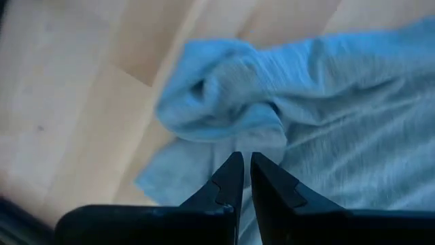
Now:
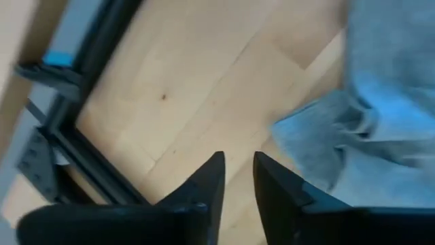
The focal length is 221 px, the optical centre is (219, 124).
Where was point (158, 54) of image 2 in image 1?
[24, 90]
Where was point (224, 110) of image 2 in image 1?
[93, 132]
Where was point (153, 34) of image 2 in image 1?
[15, 72]
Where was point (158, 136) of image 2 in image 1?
[43, 164]
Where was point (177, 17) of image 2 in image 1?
[32, 55]
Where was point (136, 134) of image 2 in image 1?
[24, 166]
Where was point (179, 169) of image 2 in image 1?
[70, 190]
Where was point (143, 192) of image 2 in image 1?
[44, 218]
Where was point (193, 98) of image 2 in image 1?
[65, 125]
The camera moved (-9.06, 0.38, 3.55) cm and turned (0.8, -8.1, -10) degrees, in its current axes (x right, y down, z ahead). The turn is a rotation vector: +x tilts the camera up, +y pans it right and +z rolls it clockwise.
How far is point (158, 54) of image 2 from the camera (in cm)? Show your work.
Same point in image 1: (24, 90)
Lens distortion: small
Corrected for the turn = (24, 90) rotated by (-0.8, 8.1, 10) degrees = (81, 69)
Parallax in x = 81 - 158 = -77 px
Pixels from centre = 81 - 219 = -138 px
Depth = (focal length * move right - pixels from centre * move ahead) / parallax = (221 * (-9.06) - (-138) * 3.55) / (-77) = (-2002.26 - (-489.9)) / (-77) = -1512.36 / (-77) = 19.6 cm
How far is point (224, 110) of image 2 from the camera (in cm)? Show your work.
Same point in image 1: (93, 132)
Lens distortion: small
Corrected for the turn = (93, 132) rotated by (-0.8, 8.1, 10) degrees = (132, 116)
Parallax in x = 132 - 224 = -92 px
Pixels from centre = 132 - 219 = -87 px
Depth = (focal length * move right - pixels from centre * move ahead) / parallax = (221 * (-9.06) - (-87) * 3.55) / (-92) = (-2002.26 - (-308.85)) / (-92) = -1693.41 / (-92) = 18.4 cm
